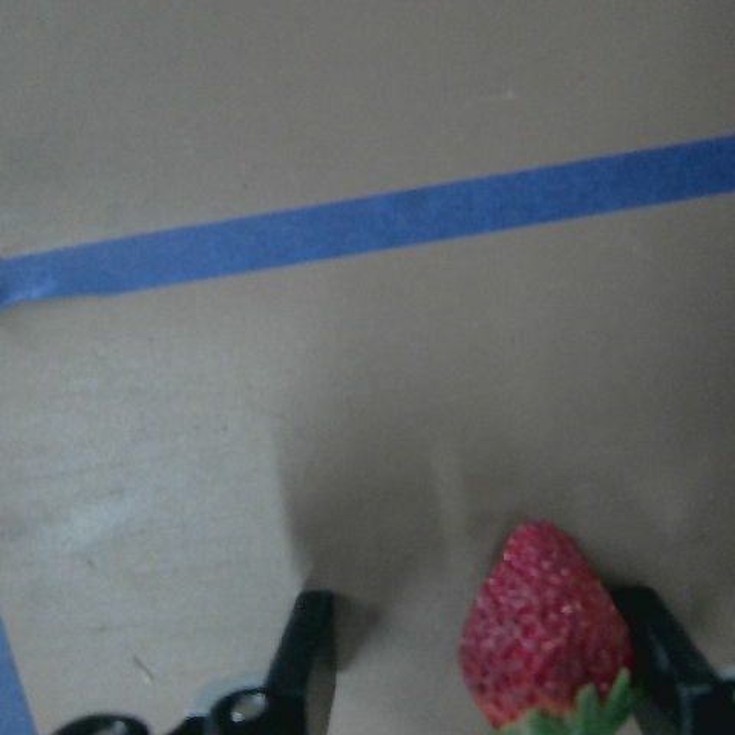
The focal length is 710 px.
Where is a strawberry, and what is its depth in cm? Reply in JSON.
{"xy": [548, 643], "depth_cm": 12.1}
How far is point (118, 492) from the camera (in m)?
0.14
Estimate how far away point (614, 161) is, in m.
0.13
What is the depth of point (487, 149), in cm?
12.9
